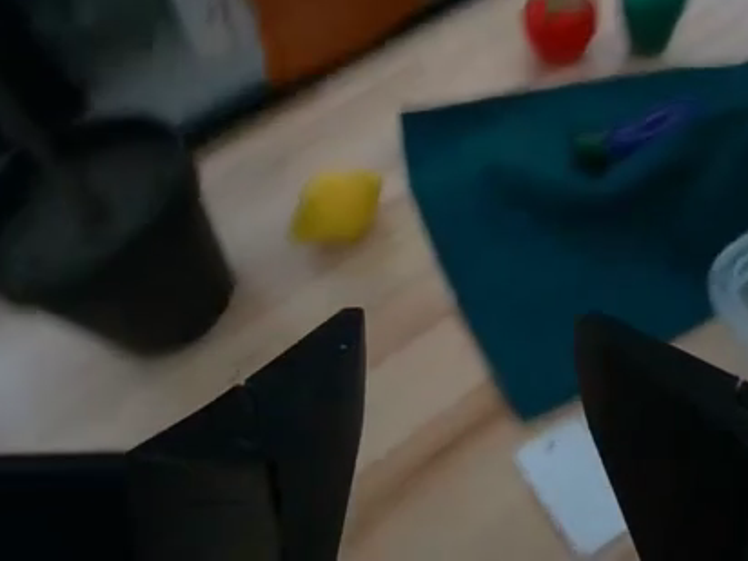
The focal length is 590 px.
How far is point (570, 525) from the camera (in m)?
0.24
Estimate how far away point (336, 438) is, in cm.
8.2
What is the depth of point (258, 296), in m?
0.35
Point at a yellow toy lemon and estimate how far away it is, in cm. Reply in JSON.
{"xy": [334, 213], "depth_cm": 34.1}
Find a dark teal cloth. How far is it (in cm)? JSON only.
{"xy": [565, 244], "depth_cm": 32.2}
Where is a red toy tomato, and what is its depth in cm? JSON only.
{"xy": [561, 6], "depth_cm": 40.2}
